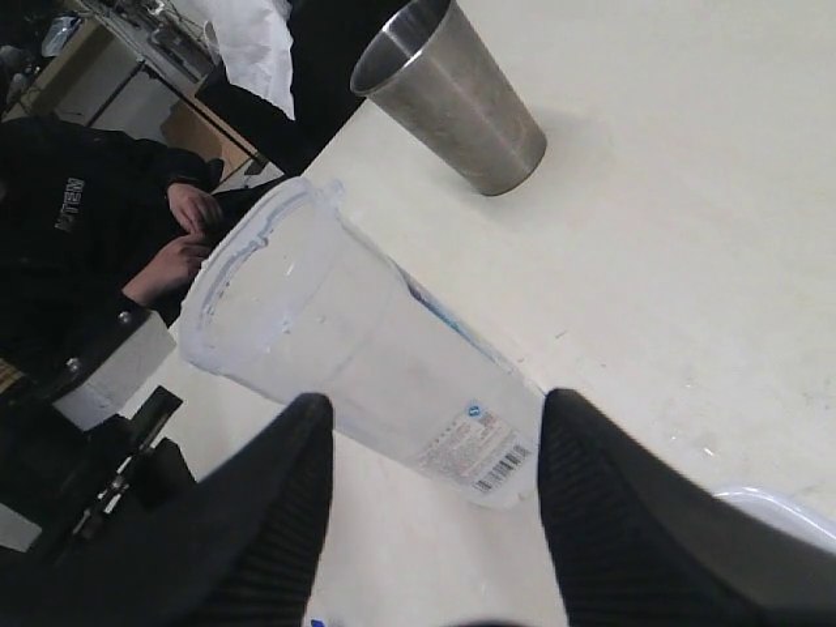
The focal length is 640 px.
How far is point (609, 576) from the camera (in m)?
0.082
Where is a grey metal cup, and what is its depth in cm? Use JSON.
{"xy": [427, 71], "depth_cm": 37.8}
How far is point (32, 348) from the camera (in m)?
1.053
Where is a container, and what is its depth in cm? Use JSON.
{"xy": [297, 307], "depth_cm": 21.1}
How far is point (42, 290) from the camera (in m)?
1.077
